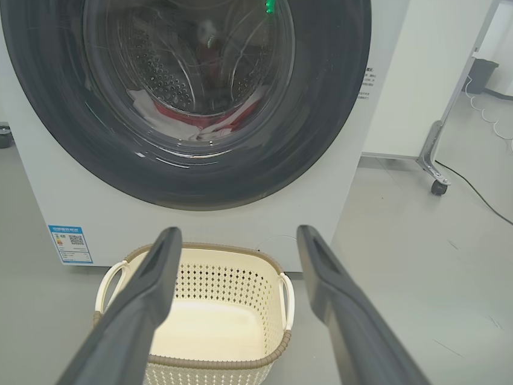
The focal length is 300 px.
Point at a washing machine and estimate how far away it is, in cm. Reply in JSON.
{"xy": [136, 135], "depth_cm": 43.5}
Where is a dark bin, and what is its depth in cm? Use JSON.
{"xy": [482, 69], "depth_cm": 224.7}
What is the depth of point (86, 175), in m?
0.473
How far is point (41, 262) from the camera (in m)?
0.619
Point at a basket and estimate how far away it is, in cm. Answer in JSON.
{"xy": [222, 337], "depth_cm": 49.9}
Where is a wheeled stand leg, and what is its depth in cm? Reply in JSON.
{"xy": [442, 183], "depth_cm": 98.2}
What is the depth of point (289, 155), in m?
0.424
